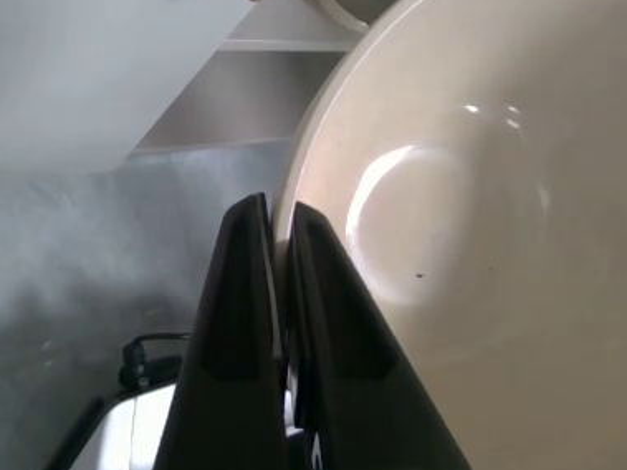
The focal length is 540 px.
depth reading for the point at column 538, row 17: 14.7 centimeters
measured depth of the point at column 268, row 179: 91.5 centimeters
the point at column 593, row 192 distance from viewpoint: 17.6 centimeters
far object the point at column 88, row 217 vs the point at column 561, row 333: The point at column 88, row 217
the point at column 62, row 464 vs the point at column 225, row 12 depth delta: 16.1 centimeters
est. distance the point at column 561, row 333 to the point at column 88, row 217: 68.6 centimeters
